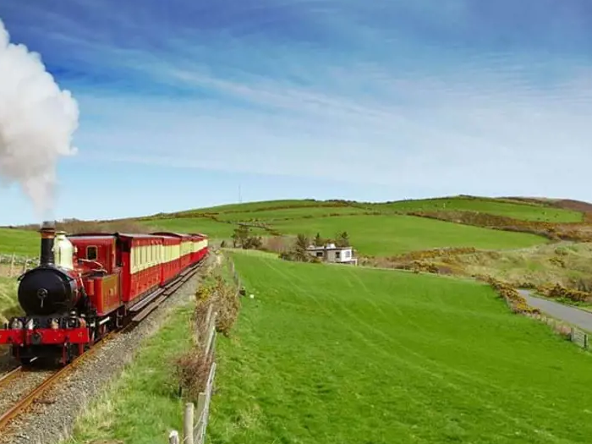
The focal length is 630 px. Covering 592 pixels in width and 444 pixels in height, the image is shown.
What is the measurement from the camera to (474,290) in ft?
219

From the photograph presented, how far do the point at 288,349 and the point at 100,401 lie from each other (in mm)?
13373

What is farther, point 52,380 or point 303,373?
point 303,373

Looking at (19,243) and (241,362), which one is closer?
(241,362)

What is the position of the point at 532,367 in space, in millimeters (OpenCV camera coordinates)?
(12491, 7678, 33234)

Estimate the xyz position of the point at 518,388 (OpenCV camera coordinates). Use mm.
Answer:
(9357, 6987, 26447)

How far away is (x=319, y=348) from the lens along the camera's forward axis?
29.7 metres

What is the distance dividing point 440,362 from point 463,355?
11.7ft

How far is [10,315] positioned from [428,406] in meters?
16.6

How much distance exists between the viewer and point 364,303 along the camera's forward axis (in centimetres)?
5243

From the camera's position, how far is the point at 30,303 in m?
18.9

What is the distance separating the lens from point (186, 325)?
87.8 feet

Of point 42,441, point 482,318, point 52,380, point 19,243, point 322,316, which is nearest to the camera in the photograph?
point 42,441

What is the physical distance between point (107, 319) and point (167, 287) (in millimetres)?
17621

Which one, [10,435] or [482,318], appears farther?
[482,318]

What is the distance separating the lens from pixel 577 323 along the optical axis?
55359 mm

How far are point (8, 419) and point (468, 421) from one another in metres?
12.7

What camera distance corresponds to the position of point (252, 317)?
34.9 metres

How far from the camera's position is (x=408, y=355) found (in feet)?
108

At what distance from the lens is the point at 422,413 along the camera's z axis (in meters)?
19.4

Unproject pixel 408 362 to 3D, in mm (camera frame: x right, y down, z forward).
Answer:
(5322, 6651, 29932)

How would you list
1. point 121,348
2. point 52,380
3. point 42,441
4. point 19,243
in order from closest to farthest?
1. point 42,441
2. point 52,380
3. point 121,348
4. point 19,243

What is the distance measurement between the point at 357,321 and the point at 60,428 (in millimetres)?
31988
